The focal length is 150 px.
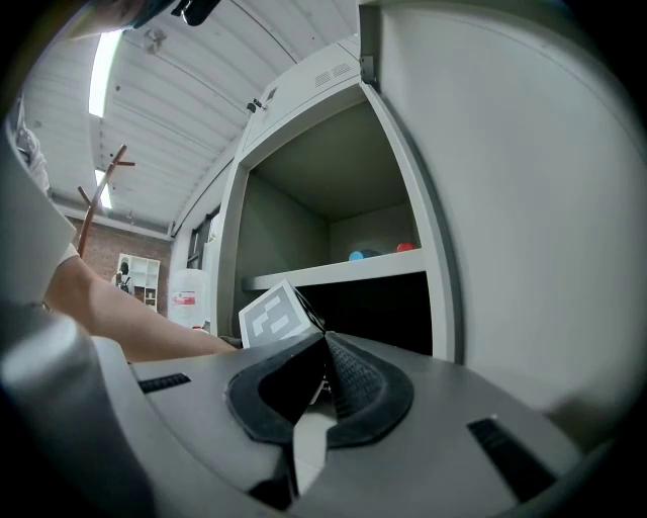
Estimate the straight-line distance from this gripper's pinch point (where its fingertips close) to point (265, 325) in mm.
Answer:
46

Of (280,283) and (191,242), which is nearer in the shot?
(280,283)

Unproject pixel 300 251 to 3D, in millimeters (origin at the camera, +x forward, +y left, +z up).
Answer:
(423, 69, 17)

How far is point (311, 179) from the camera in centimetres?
33.9

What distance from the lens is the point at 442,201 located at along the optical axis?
0.256 feet

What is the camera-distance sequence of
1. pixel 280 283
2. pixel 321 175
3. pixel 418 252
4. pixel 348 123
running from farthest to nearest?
1. pixel 321 175
2. pixel 348 123
3. pixel 280 283
4. pixel 418 252

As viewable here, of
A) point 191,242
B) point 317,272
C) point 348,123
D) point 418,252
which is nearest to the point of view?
point 418,252

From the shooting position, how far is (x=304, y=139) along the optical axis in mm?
226

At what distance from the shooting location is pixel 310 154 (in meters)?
0.263

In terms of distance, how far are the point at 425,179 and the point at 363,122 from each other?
0.204 meters

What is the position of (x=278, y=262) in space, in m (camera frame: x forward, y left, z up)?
(0.342, 0.108, -0.012)

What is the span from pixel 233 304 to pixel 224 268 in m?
0.054

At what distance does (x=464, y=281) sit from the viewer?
0.214 feet

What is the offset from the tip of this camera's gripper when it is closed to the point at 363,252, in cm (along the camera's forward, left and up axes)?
(19.0, -8.3, 6.3)

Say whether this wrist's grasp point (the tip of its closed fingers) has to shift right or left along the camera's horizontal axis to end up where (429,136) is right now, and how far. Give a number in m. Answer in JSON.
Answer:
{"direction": "right", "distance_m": 0.074}

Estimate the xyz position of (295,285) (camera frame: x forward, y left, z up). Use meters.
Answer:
(0.191, 0.038, -0.036)

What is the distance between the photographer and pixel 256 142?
8.75 inches

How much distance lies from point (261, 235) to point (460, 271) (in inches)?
12.78

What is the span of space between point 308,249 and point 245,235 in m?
0.215

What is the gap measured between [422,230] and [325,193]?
1.210 feet

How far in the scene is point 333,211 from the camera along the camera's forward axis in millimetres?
508

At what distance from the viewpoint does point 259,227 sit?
1.005ft

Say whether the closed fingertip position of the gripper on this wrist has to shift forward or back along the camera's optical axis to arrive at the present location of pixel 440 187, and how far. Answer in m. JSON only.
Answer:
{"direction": "back", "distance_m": 0.029}

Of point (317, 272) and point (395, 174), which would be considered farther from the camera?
point (395, 174)

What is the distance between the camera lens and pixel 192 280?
3.139 ft

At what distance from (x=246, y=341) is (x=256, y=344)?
1.3cm

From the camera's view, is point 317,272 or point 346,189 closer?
point 317,272
